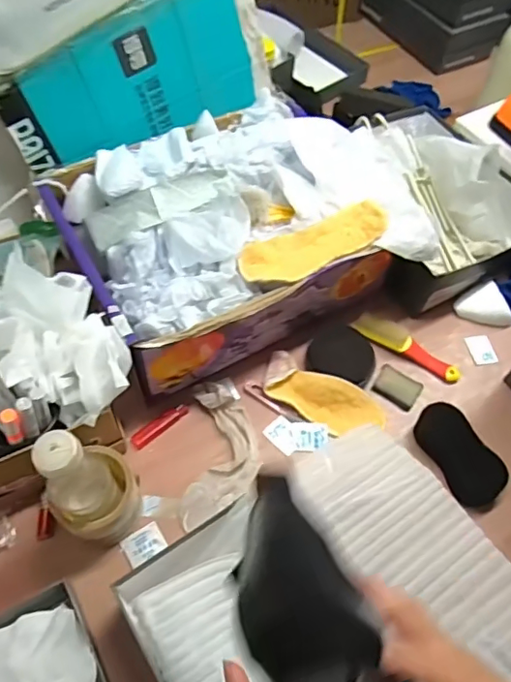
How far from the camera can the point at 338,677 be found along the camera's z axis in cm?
21.8

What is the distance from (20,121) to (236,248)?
305 millimetres

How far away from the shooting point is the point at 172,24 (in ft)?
2.244

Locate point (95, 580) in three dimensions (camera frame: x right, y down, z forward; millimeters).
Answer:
(-175, 261, 595)

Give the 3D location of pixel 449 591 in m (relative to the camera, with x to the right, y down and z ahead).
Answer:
(0.189, 0.244, 0.531)

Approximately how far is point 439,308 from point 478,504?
11.15 inches

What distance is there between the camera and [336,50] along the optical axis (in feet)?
3.567

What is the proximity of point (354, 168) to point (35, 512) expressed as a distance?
574 millimetres

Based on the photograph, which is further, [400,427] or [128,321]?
[400,427]

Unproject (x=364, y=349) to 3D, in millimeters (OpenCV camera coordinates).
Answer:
(149, 11, 744)

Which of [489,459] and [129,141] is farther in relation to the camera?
[129,141]

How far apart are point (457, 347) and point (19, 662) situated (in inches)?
25.02

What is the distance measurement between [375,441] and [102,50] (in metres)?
0.566

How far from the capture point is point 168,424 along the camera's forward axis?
694 mm

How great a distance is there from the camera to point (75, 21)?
2.039 feet

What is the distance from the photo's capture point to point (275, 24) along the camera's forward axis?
99.2 centimetres

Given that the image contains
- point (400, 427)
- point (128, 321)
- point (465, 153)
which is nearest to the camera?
point (128, 321)

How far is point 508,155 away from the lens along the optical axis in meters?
0.833

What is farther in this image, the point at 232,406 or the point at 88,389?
the point at 232,406

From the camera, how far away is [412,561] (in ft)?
1.775

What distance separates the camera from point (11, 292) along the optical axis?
1.892ft

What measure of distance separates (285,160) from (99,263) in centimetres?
29.1

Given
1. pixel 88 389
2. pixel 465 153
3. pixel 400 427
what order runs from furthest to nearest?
pixel 465 153 > pixel 400 427 > pixel 88 389
